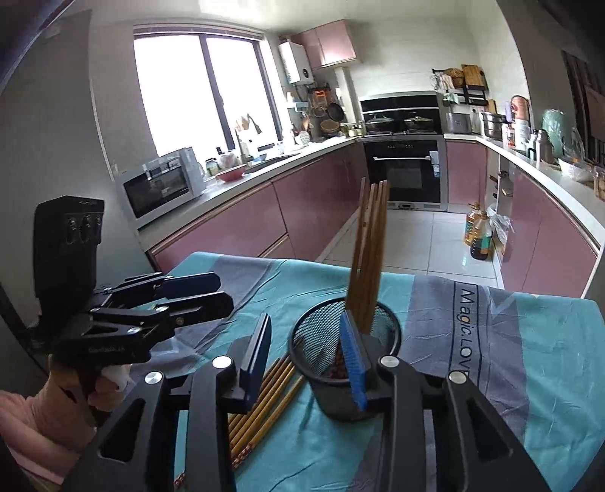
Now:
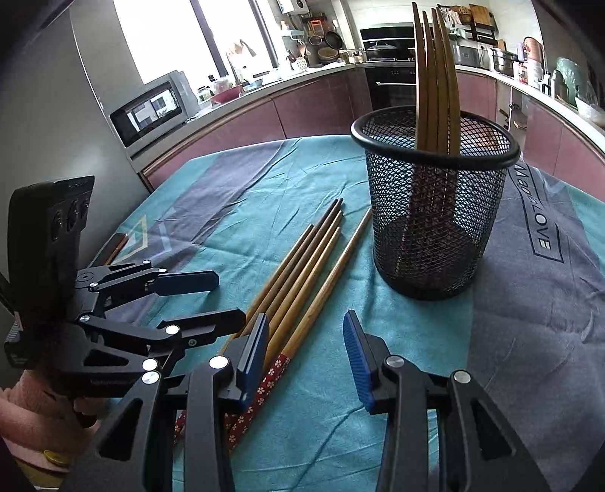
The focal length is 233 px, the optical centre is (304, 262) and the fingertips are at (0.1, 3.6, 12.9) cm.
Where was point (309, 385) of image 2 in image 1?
[265, 460]
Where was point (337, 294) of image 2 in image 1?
[288, 411]
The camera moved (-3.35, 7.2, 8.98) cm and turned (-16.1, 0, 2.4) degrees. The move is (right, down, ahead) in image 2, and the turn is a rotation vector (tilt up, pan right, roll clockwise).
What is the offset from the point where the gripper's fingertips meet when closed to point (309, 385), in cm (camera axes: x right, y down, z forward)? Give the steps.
Match in image 1: (265, 460)
Lens distortion: too large to triangulate
Depth: about 11.7 cm
Right of the camera: about 0.3 cm
Down from the camera: about 6.9 cm
Offset = (right, down, depth) - fingertips = (0.3, 6.9, 11.7) - (0.1, 3.6, 12.9) = (0.2, 3.3, -1.2) cm
Would the fingertips close on that exact spot? no
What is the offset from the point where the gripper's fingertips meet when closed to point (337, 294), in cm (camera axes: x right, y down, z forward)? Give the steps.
Match in image 1: (288, 411)
Lens distortion: large, but it mostly cancels out here
Corrected for the turn = (288, 411) rotated by (16.1, 0, -2.4) degrees = (294, 331)
Shift in x = 294 - 337 = -43 px
Pixels from centre = 294 - 304 = -10 px
Depth = (focal length * move right - pixels from centre * move ahead) / shift = (233 * (-3.35) - (-10) * 8.98) / (-43) = (-780.55 - (-89.8)) / (-43) = -690.75 / (-43) = 16.1 cm
Right of the camera = (x - centre x) * depth / focal length = (337 - 304) * 16.1 / 233 = 2.3 cm
Down from the camera = (y - centre y) * depth / focal length = (294 - 262) * 16.1 / 233 = 2.2 cm
Offset = (right, down, depth) - fingertips = (2.3, 2.2, 16.1) - (0.1, 3.6, 12.9) = (2.2, -1.4, 3.2) cm
Would the fingertips close on that exact spot? no
